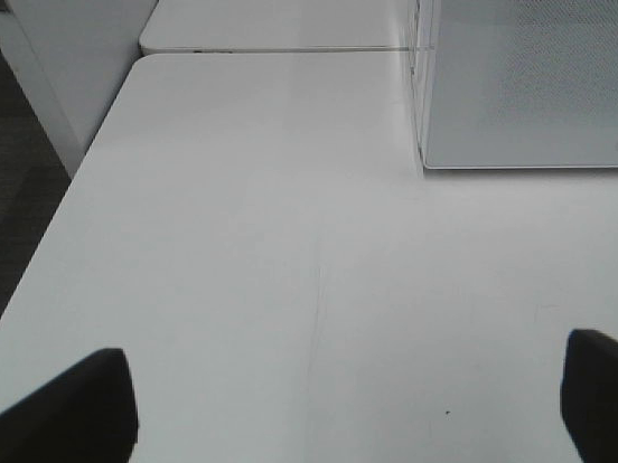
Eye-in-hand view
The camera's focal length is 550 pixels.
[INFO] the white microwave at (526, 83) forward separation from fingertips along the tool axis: 14.9 inches.
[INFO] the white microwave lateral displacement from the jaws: Right: 6.0 inches.
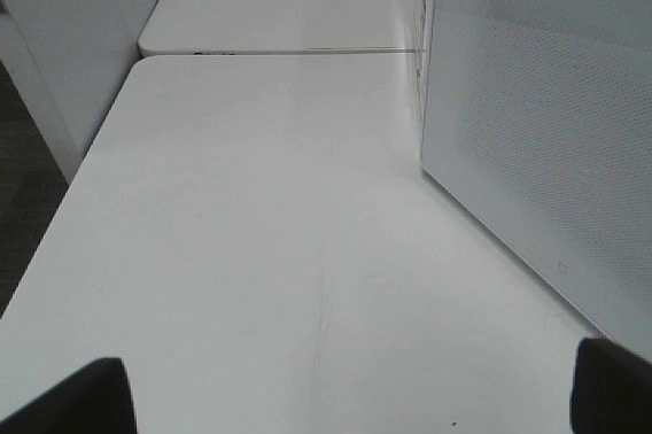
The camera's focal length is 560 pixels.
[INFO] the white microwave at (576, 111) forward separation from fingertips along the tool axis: 10.1 inches.
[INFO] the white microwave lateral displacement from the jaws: Right: 5.5 inches.
